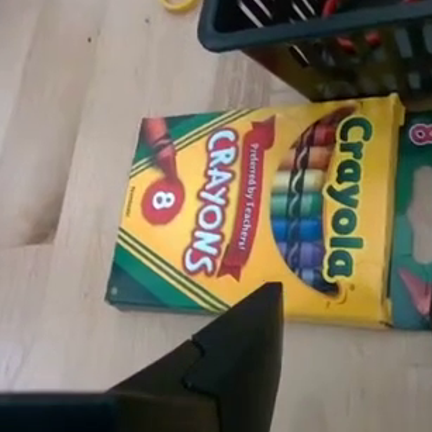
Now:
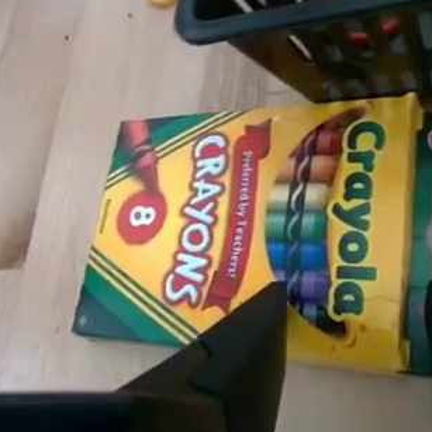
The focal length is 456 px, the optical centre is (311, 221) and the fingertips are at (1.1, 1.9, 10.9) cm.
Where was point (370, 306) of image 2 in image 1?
[358, 270]
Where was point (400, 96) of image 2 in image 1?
[384, 96]
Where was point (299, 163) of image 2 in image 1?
[298, 153]
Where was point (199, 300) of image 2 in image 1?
[214, 270]
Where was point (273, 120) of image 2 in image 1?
[276, 117]
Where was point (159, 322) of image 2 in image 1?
[181, 290]
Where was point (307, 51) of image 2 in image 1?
[305, 58]
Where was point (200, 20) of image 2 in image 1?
[219, 32]
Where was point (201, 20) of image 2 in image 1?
[220, 32]
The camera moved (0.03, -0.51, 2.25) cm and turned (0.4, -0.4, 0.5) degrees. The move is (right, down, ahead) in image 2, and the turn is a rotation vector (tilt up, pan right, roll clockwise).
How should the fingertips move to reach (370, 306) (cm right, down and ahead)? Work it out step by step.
Same point in image 1: (358, 270)
Lens distortion: small
With the camera's turn undone = (358, 270) rotated by (-0.4, 0.4, -0.5) degrees = (362, 273)
Parallax in y = 273 − 306 = -33 px
Pixels from centre = 273 − 221 = 52 px
Depth = (focal length × move down − pixels from centre × move ahead) / parallax = (456 × (-0.51) − 52 × 2.25) / (-33) = (-232.56 − 117) / (-33) = -349.56 / (-33) = 10.6 cm
Right of the camera = (x − centre x) × depth / focal length = (370 − 311) × 10.6 / 456 = 1.4 cm
Down from the camera = (y − centre y) × depth / focal length = (306 − 221) × 10.6 / 456 = 2.0 cm
Offset = (right, down, depth) − fingertips = (1.4, 2.0, 10.6) − (1.1, 1.9, 10.9) = (0.3, 0.1, -0.3) cm
Would closing now pinch that exact spot? yes
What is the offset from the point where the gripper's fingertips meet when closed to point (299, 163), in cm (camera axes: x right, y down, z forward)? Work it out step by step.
Same point in image 1: (298, 153)
Lens distortion: small
With the camera's turn undone = (298, 153) rotated by (-0.4, 0.4, -0.5) degrees = (301, 156)
Parallax in y = 156 − 163 = -7 px, too small to triangulate
Estimated depth ≈ 12.1 cm
Right of the camera = (x − centre x) × depth / focal length = (299 − 311) × 12.1 / 456 = -0.3 cm
Down from the camera = (y − centre y) × depth / focal length = (163 − 221) × 12.1 / 456 = -1.5 cm
Offset = (right, down, depth) − fingertips = (-0.3, -1.5, 12.1) − (1.1, 1.9, 10.9) = (-1.4, -3.4, 1.2) cm
Would closing now pinch that exact spot? no
